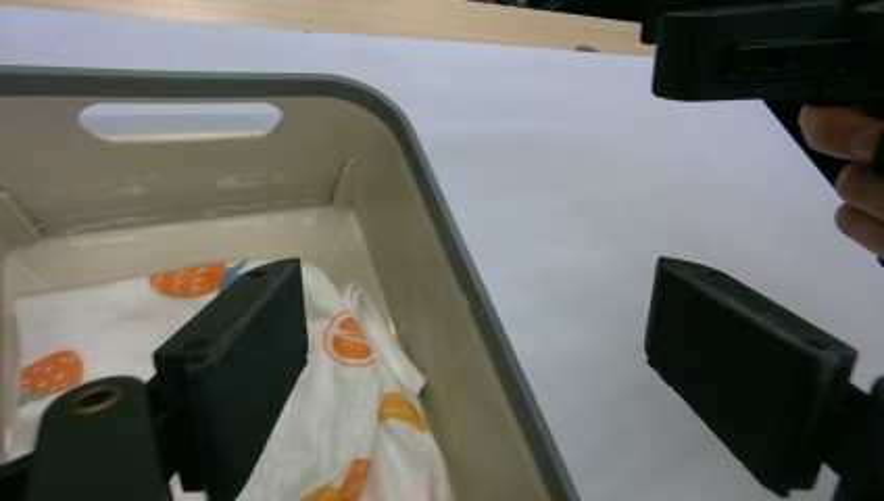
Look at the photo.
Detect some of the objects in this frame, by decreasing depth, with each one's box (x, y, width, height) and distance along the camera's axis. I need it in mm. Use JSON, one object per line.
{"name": "beige plastic bin", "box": [0, 67, 575, 432], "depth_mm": 274}
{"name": "white orange-print cloth", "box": [10, 261, 442, 240], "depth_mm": 202}

